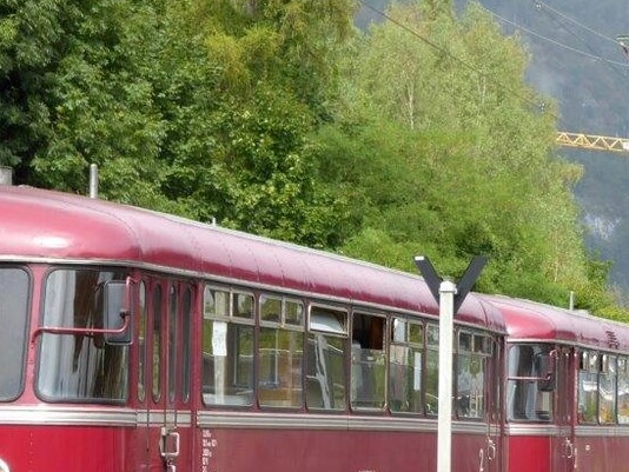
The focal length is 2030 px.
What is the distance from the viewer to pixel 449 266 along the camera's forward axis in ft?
140

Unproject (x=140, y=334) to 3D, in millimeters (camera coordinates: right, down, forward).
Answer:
(-989, 563, 11496)

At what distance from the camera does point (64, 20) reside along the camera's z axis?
3247 cm

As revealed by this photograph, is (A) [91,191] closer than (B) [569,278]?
Yes

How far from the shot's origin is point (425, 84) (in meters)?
60.2

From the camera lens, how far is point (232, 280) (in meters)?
12.9

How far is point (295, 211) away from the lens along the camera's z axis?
40026 mm

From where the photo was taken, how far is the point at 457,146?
1786 inches

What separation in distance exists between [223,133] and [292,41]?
583cm

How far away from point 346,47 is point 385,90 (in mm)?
3426

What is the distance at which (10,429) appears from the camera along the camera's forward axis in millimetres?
10777

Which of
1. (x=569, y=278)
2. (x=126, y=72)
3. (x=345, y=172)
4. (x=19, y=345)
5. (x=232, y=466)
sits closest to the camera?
(x=19, y=345)

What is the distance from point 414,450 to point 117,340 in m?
6.53

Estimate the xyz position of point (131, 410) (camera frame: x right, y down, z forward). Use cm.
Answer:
(-103, 98, 1134)

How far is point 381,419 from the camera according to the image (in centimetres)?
1611

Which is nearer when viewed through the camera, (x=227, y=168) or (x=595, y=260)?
(x=227, y=168)

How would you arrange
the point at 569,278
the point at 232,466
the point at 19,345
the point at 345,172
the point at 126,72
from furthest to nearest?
the point at 569,278
the point at 345,172
the point at 126,72
the point at 232,466
the point at 19,345

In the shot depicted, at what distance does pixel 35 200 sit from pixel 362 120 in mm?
35111

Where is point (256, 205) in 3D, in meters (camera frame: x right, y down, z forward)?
(-1.15, -0.60, 39.96)

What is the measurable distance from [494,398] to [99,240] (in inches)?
356

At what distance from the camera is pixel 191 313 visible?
12273 mm

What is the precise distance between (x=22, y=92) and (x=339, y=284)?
671 inches
